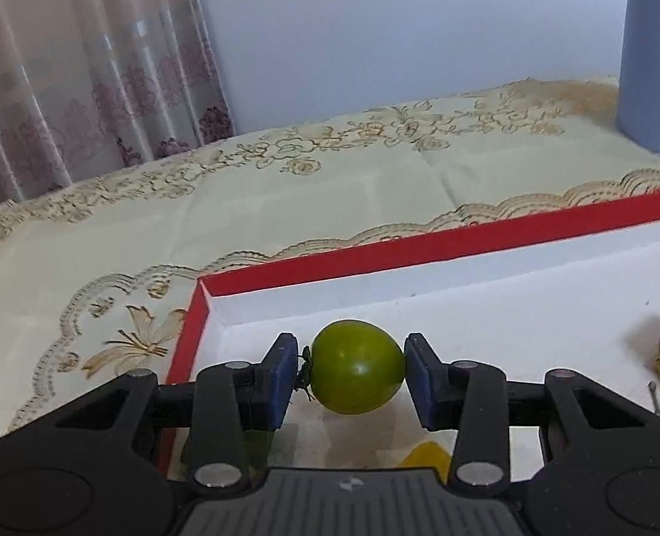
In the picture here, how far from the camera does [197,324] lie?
215 millimetres

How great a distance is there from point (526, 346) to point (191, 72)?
1153 mm

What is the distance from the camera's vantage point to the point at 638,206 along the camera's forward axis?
0.210 meters

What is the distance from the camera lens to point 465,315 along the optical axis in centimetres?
21.5

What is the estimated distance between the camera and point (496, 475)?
6.1cm

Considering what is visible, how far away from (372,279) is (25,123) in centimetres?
81.2

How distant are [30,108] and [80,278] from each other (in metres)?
0.599

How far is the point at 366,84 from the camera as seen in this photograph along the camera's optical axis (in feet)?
3.381

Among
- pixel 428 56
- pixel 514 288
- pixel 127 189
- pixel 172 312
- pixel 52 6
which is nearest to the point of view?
pixel 514 288

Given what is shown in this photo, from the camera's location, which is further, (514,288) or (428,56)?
(428,56)

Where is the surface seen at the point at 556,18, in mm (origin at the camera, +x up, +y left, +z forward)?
(541, -495, 774)

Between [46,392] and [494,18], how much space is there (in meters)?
1.021

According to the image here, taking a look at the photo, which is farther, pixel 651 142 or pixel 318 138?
pixel 318 138

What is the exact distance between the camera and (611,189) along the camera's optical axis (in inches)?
10.92

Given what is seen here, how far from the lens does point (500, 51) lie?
87.5 cm

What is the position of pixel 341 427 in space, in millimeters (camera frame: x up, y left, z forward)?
(-68, -4, 181)

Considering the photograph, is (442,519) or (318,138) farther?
(318,138)

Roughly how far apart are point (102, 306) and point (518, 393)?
27.7 centimetres

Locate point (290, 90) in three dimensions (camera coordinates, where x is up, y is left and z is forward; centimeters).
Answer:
(45.8, 10.6, 109.6)

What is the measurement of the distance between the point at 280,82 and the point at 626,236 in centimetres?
103.1

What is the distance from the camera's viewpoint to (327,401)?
0.137m

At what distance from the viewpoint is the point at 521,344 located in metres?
0.194

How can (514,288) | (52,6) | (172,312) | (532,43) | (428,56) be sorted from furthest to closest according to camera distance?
(428,56), (532,43), (52,6), (172,312), (514,288)
